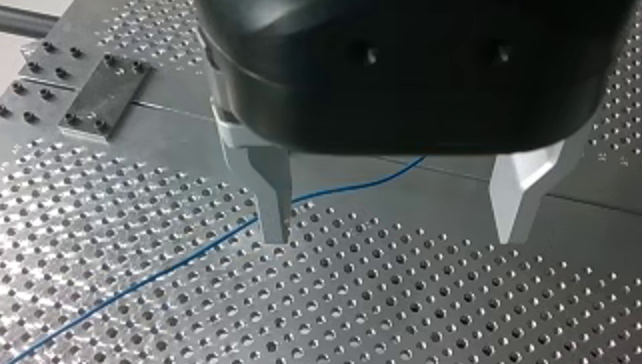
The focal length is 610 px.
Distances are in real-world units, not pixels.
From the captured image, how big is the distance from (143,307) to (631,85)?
511 millimetres

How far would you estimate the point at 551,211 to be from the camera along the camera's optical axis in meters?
0.524

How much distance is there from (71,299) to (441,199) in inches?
12.42

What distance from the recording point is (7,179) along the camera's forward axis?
0.551 meters

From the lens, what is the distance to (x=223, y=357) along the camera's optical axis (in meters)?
0.453

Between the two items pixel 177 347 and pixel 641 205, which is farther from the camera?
pixel 641 205

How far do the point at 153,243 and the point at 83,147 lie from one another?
12.8 centimetres

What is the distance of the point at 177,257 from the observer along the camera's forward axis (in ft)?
1.652

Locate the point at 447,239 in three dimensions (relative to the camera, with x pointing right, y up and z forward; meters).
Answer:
(0.107, -0.048, 0.510)

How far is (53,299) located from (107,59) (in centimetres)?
26.0

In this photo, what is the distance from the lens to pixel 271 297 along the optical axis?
0.481m

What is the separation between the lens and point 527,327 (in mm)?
464

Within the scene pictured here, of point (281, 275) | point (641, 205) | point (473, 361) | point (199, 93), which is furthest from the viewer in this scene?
point (199, 93)

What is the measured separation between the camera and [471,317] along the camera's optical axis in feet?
1.540

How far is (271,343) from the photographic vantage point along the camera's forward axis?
18.11 inches

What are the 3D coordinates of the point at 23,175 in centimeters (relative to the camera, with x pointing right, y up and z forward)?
(-26.4, 0.6, 55.4)

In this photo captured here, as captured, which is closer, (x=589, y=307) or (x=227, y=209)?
(x=589, y=307)
